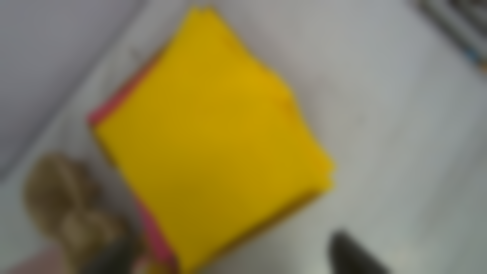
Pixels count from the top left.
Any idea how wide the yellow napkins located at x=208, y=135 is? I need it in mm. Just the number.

214

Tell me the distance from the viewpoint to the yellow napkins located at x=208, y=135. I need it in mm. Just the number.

237

